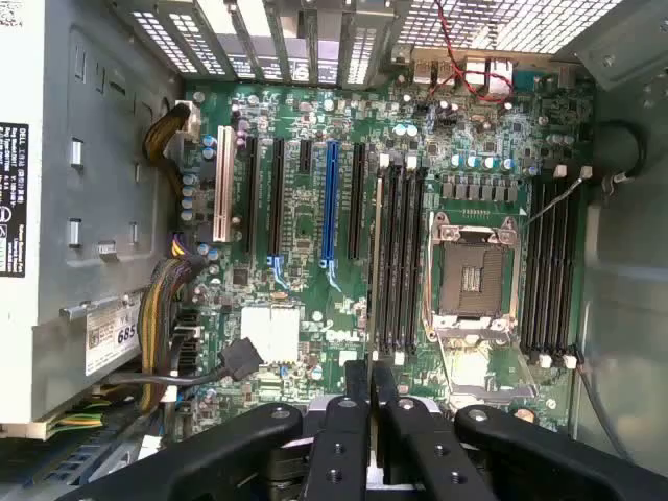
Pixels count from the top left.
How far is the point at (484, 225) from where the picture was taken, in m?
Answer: 0.326 metres.
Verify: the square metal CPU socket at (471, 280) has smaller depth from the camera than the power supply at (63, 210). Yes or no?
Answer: No.
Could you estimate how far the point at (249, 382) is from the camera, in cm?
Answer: 32.2 centimetres.
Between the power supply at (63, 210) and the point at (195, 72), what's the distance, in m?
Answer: 0.159 metres.
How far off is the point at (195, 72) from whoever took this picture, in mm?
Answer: 298 millimetres.
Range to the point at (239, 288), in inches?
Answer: 12.7 inches.
